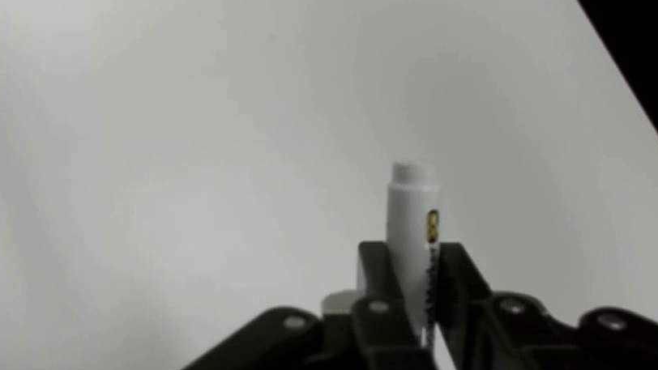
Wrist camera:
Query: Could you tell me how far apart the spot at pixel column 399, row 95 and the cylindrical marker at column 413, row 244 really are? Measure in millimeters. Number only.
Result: 246
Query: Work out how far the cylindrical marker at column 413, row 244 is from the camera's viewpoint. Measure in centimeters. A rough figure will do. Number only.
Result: 16
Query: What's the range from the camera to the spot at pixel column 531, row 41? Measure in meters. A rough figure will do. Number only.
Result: 0.46
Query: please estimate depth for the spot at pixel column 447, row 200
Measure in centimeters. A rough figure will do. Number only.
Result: 39
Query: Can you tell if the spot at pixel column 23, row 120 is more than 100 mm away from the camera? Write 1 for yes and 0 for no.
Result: 1
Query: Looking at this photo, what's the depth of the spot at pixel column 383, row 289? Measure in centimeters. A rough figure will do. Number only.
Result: 14
